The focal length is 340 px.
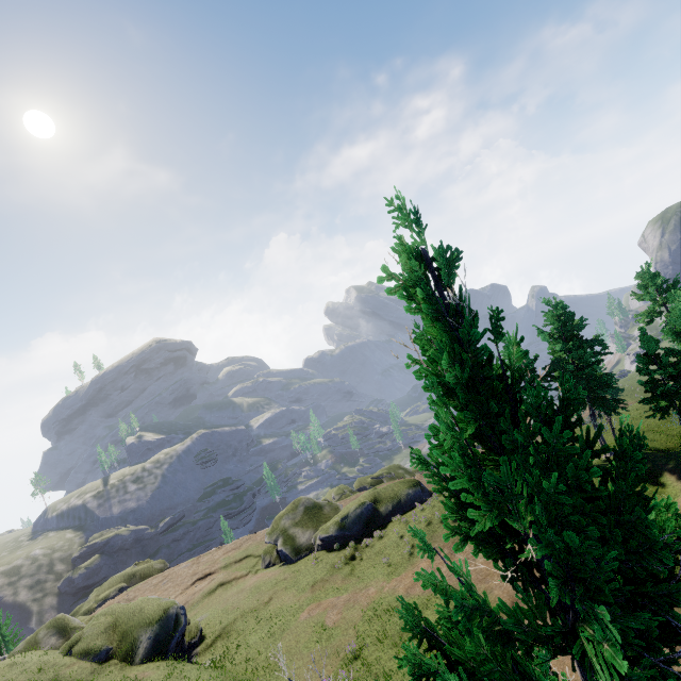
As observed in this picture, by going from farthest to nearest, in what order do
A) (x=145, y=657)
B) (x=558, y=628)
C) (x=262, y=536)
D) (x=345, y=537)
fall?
(x=262, y=536)
(x=345, y=537)
(x=145, y=657)
(x=558, y=628)

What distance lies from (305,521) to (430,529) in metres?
17.4

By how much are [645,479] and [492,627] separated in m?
1.66

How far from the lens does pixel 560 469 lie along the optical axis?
98.2 inches

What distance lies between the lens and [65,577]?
73.2m

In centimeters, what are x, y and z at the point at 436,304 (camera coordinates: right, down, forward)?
(85, -32, 302)

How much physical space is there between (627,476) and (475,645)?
220 cm

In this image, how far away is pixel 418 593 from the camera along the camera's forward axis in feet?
73.6

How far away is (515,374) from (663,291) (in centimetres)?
3968

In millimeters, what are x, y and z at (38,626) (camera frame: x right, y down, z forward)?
(-59801, 56637, 67500)

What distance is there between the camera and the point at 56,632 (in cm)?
3312

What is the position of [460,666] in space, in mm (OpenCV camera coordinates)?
(1062, 2894, 3021)

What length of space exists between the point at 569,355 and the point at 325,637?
2717cm

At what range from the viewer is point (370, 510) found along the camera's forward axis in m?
34.6

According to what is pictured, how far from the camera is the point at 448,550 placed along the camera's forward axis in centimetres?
2497

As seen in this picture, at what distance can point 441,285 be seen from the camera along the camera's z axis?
3160mm

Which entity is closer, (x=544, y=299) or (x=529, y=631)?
(x=529, y=631)

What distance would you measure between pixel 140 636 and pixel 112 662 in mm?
2372

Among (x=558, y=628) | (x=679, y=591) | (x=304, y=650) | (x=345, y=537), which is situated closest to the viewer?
(x=679, y=591)

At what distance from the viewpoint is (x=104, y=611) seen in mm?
32281

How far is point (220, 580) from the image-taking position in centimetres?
4119

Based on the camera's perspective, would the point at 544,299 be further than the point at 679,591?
Yes
